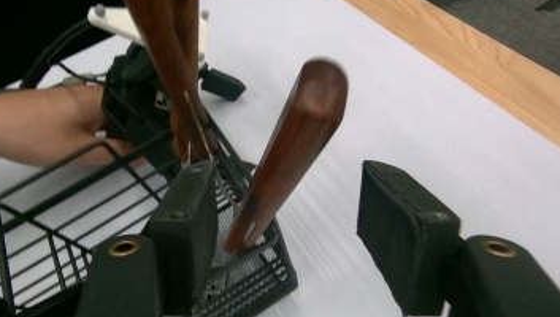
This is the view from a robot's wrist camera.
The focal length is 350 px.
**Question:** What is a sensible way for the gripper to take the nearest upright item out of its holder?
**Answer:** Grip it firmly by its handle and lift it straight out along its tilt so it doesn't snag on the holder.

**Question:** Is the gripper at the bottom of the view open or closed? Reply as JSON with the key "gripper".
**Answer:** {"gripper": "open"}

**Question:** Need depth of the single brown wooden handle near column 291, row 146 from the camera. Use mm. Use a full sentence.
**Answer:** In this image, the depth of the single brown wooden handle near column 291, row 146 is roughly 82 mm.

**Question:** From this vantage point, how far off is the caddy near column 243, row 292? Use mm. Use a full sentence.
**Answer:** Measured from the camera, the caddy near column 243, row 292 is 231 mm away.

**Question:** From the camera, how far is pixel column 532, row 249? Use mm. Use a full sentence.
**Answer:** The distance between the lens and pixel column 532, row 249 is 248 mm.

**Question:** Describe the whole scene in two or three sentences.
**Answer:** A black wire and mesh basket stands on a white surface and holds items with brown wooden handles. A dark two-fingered gripper reaches in from the bottom of the view, and a person's forearm and some black equipment are at the left. A strip of light wood and a dark floor show at the upper right.

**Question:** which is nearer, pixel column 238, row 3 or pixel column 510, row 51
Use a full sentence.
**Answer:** Out of pixel column 238, row 3 and pixel column 510, row 51, closest to the camera is pixel column 510, row 51.

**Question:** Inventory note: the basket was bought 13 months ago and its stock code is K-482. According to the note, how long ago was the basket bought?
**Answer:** 13 months ago

